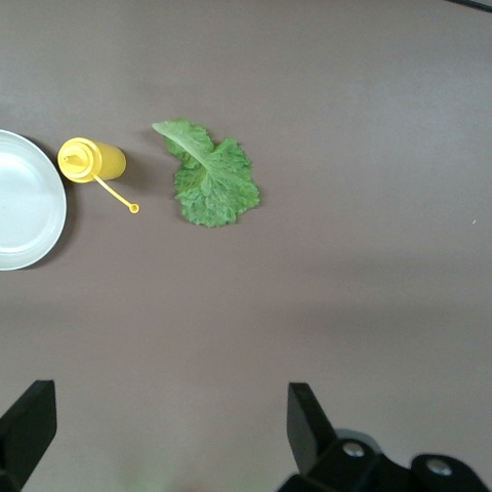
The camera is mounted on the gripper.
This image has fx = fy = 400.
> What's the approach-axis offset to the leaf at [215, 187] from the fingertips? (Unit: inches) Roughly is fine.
16
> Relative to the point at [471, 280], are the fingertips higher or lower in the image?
lower
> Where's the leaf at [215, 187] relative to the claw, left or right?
right
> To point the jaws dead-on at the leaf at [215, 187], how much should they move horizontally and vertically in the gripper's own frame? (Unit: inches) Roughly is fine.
right 1; up 4
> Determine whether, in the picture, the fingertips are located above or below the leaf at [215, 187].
below
